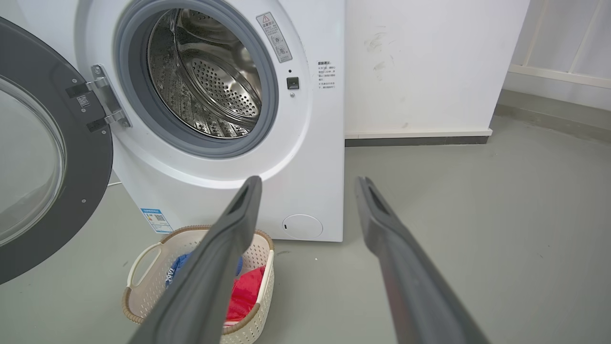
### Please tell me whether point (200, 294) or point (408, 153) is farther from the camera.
Point (408, 153)

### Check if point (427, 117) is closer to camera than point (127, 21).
Nope

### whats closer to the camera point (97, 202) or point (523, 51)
Point (97, 202)

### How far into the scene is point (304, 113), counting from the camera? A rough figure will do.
477 mm

